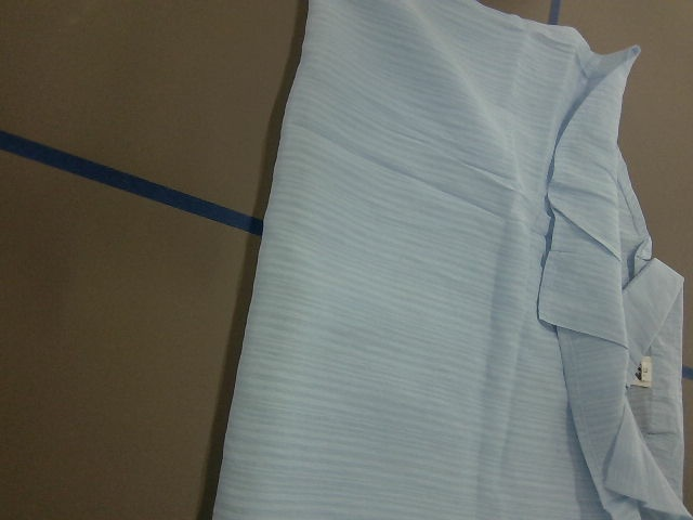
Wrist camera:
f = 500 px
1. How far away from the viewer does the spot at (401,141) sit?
14.0 inches.
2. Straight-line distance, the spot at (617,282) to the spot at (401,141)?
7.9 inches.
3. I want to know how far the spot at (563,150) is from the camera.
16.3 inches.
